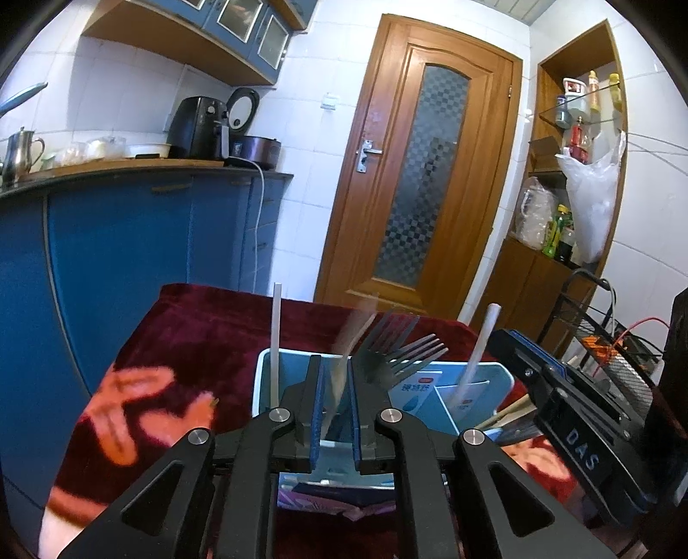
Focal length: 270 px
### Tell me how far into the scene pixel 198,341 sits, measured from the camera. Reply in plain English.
Roughly 29.1 centimeters.

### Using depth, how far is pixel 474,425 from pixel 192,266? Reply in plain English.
Somewhere around 86.9 centimeters.

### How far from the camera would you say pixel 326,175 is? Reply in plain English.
I'd say 132.1 centimeters.

